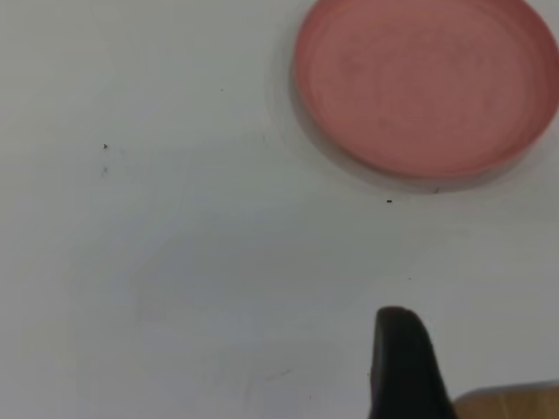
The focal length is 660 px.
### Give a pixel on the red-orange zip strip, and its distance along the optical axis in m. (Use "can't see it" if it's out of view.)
can't see it

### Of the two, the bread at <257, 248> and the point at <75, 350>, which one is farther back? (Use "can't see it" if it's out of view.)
can't see it

